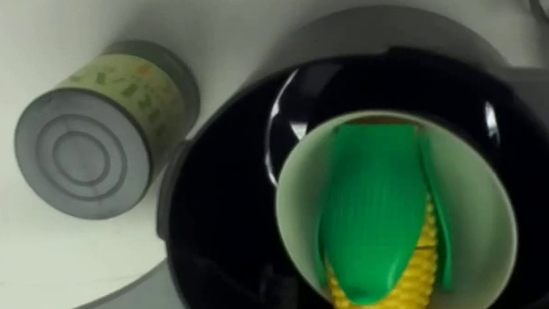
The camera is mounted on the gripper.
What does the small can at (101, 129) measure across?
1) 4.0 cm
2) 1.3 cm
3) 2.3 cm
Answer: 1
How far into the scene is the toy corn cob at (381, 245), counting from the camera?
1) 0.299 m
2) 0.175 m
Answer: 2
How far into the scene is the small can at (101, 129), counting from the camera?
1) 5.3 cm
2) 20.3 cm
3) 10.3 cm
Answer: 2
